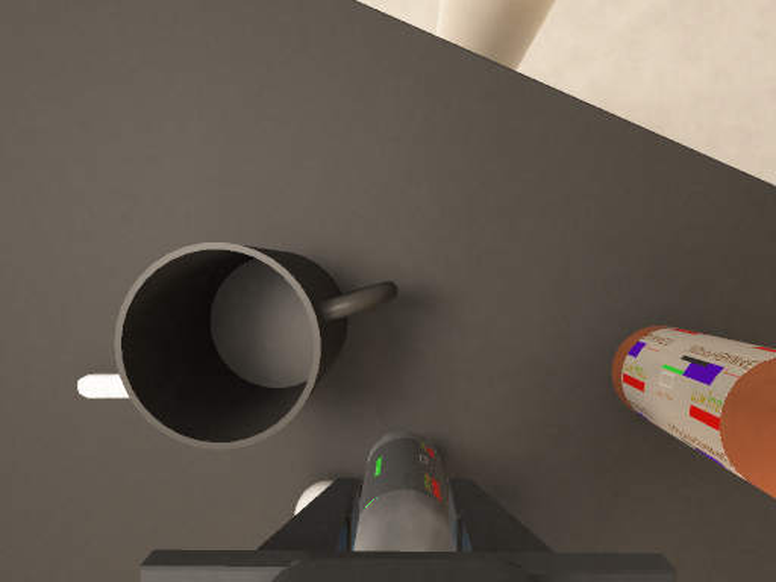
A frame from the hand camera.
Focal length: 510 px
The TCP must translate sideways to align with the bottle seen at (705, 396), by 13.6 centimetres to the right.
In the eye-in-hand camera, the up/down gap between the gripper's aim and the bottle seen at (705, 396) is 0.3 centimetres up.
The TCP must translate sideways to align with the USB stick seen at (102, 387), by 19.4 centimetres to the left.
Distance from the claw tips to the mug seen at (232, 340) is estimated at 22.5 centimetres.
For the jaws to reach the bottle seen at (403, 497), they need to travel 0.0 centimetres to the right, 4.6 centimetres down and 10.1 centimetres forward.
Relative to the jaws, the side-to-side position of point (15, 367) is 25.7 centimetres to the left.
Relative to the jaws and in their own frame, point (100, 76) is 19.5 centimetres to the left, 18.4 centimetres up and 20.0 centimetres forward.
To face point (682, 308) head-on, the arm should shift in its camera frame up.
